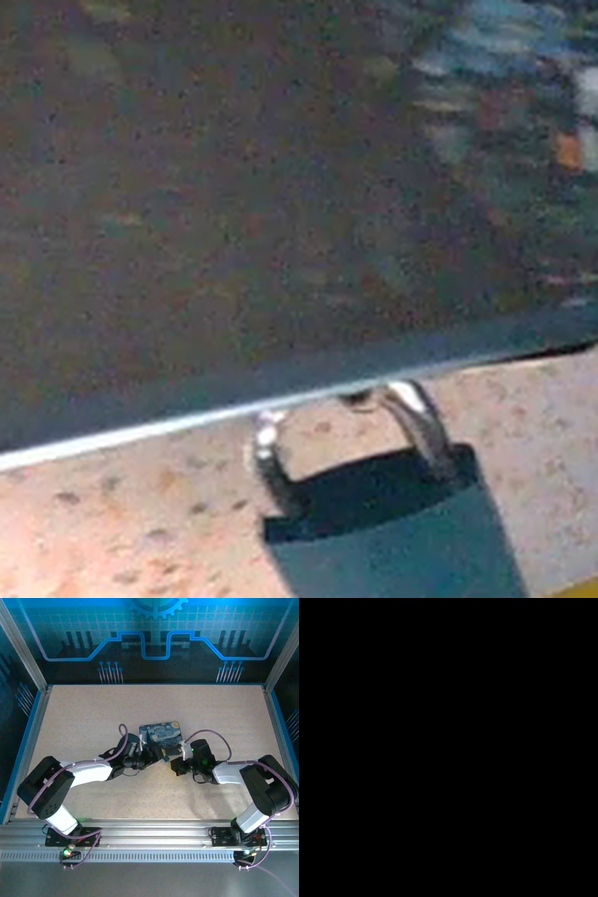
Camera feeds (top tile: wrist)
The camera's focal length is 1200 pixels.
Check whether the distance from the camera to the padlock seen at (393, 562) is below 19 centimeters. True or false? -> True.
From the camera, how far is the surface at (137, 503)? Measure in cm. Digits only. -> 15.4
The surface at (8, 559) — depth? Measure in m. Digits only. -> 0.143
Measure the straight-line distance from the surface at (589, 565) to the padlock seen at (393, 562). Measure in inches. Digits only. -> 3.7
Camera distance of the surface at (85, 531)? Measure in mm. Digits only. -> 149
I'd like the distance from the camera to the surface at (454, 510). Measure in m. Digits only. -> 0.125
